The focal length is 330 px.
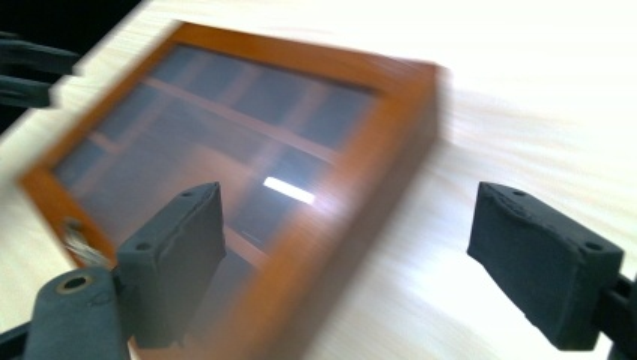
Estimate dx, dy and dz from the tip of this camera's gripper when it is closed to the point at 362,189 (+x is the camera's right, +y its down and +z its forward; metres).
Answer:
(0.012, -0.002, 0.042)

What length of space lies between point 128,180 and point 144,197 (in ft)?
0.080

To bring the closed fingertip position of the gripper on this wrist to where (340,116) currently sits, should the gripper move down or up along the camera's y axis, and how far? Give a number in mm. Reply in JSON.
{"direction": "up", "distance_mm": 44}

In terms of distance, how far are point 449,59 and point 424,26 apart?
50 mm

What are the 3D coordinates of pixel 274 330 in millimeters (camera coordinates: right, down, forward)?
(-18, 62, 133)

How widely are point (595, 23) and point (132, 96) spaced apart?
0.352 meters

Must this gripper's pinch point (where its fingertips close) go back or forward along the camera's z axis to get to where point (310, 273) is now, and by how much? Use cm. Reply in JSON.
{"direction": "forward", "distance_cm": 2.9}

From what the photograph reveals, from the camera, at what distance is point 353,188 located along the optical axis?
0.154 m

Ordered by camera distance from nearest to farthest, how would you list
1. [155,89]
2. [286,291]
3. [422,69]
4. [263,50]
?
[286,291] → [422,69] → [263,50] → [155,89]

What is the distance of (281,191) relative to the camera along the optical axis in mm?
183

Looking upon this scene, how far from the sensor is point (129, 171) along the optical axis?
230mm

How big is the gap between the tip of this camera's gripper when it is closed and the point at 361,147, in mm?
58

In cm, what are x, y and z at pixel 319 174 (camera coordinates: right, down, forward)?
(0.1, -0.3, 18.0)

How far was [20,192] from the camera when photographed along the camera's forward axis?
36.2 centimetres

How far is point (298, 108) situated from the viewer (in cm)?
20.7

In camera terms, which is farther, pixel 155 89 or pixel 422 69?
pixel 155 89

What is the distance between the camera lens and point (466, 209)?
0.189 meters

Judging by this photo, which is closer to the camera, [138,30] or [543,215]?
[543,215]

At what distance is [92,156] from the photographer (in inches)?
9.86

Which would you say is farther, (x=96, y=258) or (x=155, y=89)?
(x=155, y=89)

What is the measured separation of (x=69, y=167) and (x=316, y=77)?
0.668ft

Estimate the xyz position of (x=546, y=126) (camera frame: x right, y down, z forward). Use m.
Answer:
(0.139, -0.032, 0.198)

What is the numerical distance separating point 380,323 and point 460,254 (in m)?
0.057

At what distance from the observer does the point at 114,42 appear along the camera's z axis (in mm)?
494

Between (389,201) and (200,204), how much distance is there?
0.123m

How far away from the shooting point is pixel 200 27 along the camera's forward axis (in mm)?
285

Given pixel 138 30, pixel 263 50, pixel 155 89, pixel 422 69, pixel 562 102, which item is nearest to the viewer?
pixel 422 69
